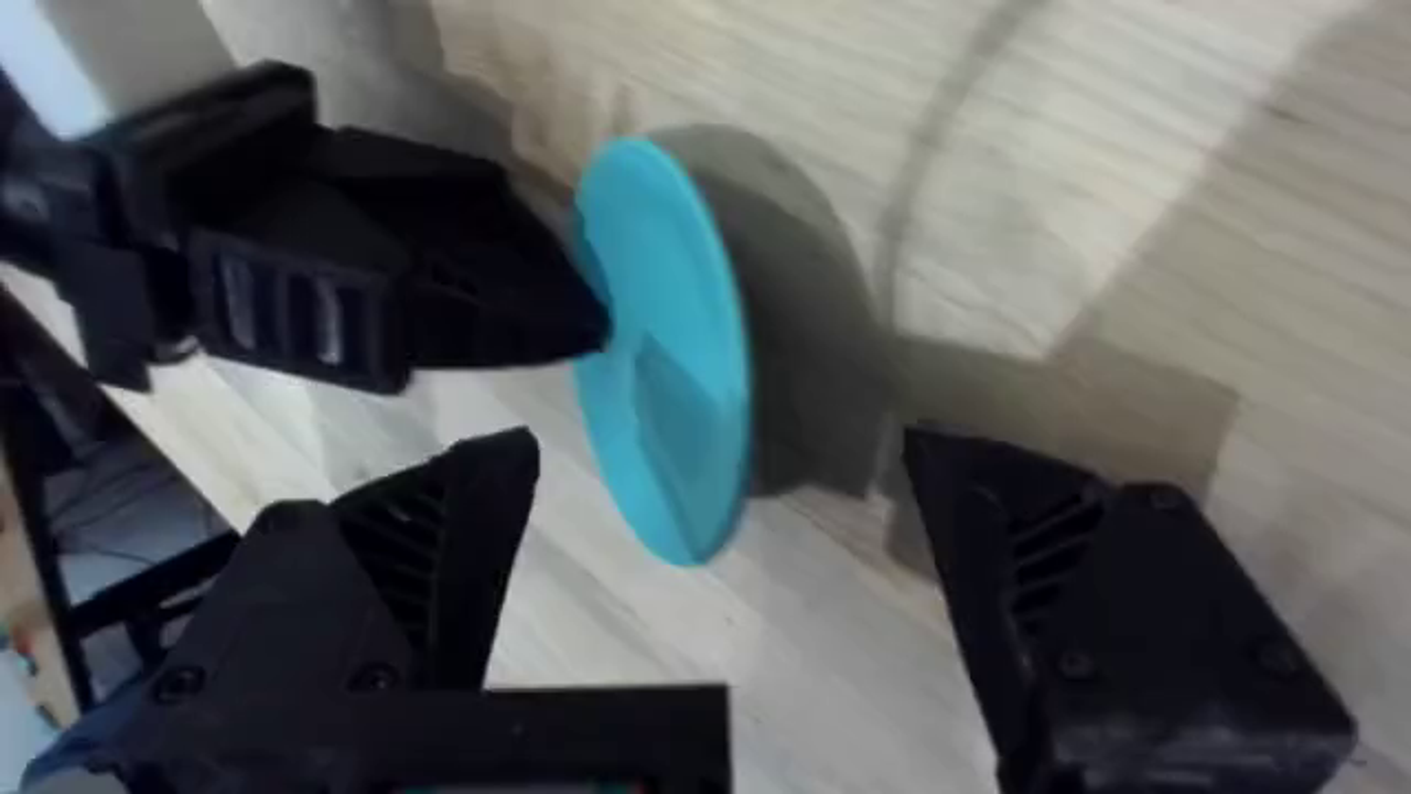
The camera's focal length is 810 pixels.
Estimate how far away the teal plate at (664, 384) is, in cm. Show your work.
Physical size ~ 11.1 cm
Edges: (663, 151), (663, 556)
Size in pixels = 556 - 151 = 405 px
Distance from the camera = focal length * physical size / size in pixels = 810 * 11.1 / 405 = 22.2 cm
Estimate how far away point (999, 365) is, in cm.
19.1
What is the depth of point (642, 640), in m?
0.314
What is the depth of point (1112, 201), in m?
0.165
